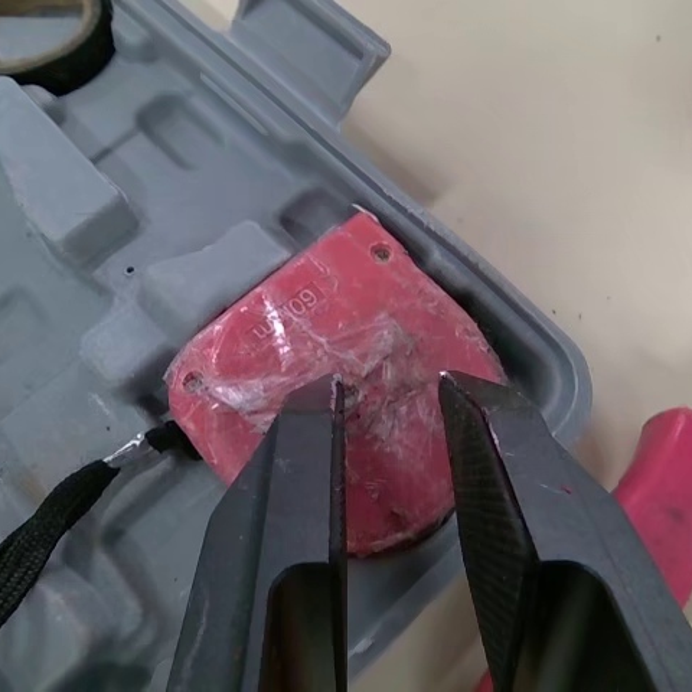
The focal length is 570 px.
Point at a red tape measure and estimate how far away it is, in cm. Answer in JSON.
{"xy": [300, 339], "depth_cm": 10.6}
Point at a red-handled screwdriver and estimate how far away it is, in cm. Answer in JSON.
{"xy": [681, 477], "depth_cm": 9.7}
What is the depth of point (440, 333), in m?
0.11
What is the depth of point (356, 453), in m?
0.10
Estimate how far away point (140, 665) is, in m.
0.10
